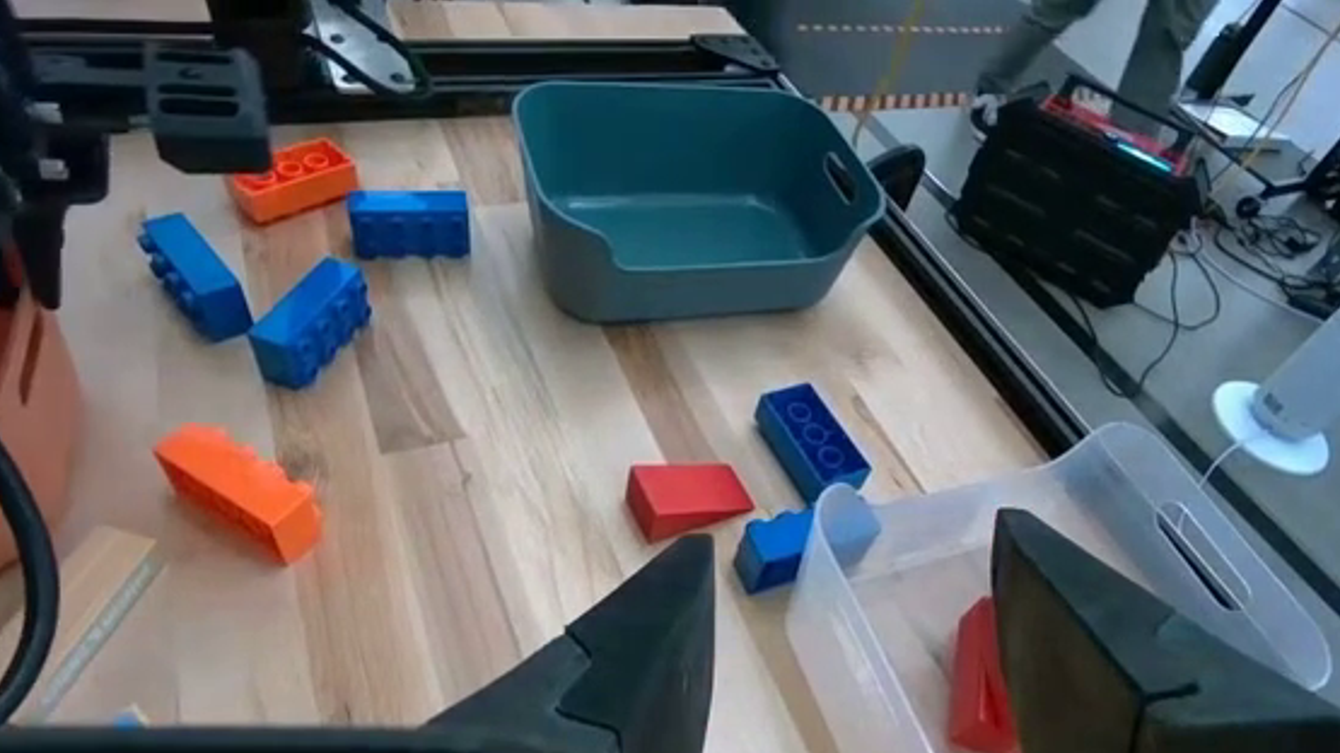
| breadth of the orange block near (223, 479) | 2.8cm |
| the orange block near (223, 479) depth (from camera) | 31.6cm |
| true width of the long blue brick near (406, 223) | 3.6cm |
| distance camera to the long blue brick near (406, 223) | 44.7cm |
